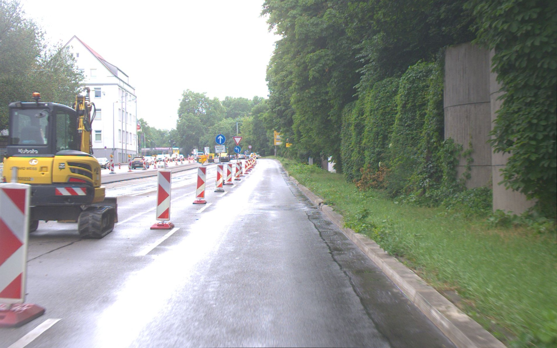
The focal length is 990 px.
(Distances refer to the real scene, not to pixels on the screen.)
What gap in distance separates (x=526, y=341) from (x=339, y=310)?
3288 mm

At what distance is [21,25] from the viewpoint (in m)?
80.0

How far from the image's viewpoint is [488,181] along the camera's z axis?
24.0 meters

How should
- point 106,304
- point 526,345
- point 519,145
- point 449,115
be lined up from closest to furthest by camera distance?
1. point 526,345
2. point 106,304
3. point 519,145
4. point 449,115

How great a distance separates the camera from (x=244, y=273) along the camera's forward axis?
13.1 meters

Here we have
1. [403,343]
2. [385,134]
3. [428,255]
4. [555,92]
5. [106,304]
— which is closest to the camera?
[403,343]

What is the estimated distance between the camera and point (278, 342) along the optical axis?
26.6ft

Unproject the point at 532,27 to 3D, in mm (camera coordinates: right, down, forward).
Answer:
(4155, -2303, 16166)

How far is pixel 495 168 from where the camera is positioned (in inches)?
937

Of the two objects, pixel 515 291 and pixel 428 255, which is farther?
pixel 428 255

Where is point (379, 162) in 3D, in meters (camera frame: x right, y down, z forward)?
(3.83, -0.29, 36.88)

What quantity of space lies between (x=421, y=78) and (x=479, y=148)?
845cm

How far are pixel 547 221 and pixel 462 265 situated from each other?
21.0 feet

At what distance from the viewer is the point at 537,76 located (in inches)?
664

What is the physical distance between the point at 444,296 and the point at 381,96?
27.5 meters

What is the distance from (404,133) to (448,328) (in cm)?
2413

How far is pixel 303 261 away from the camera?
14566mm

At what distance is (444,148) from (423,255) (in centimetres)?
1400

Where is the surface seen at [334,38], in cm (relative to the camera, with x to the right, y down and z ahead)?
(301, -680, 5163)

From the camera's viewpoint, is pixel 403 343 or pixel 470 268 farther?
pixel 470 268

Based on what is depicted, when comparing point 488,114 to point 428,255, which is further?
point 488,114

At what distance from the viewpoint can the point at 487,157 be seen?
78.8ft

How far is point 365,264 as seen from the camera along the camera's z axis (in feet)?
45.9
